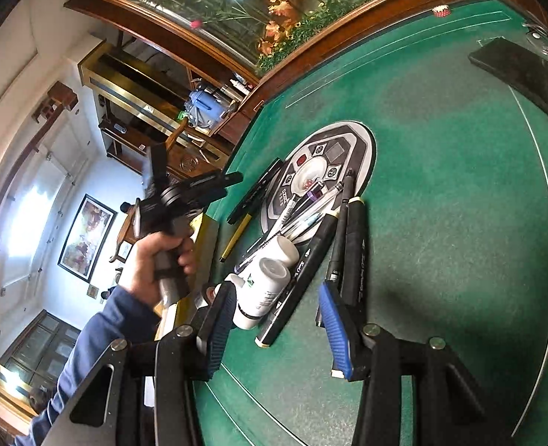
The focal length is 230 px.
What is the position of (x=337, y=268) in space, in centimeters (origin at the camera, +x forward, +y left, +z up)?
(17.7, -5.1, -3.7)

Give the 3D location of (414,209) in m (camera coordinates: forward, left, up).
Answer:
(0.152, -0.108, 0.011)

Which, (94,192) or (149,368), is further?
(94,192)

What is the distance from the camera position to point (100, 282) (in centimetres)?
398.0

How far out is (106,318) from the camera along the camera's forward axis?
0.714ft

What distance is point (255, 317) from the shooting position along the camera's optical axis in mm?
207

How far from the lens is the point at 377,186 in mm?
194

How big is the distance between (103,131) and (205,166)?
334.9cm

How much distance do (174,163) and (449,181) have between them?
130.6 cm

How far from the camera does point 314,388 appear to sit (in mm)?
141

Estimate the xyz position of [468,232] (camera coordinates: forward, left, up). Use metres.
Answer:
(0.109, -0.127, -0.006)

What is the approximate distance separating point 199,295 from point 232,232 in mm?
126

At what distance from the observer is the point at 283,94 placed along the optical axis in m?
0.619

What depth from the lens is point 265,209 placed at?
344 millimetres

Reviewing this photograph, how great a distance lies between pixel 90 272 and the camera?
3.883m

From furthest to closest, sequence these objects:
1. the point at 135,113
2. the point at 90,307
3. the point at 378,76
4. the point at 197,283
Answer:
1. the point at 90,307
2. the point at 135,113
3. the point at 197,283
4. the point at 378,76

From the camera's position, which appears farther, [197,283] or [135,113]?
[135,113]

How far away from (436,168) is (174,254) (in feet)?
0.987

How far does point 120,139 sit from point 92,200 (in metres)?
1.955

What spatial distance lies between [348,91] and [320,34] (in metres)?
0.934

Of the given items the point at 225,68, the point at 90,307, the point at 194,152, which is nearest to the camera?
the point at 194,152

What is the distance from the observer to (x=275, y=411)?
0.495 feet

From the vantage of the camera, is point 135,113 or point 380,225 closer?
point 380,225
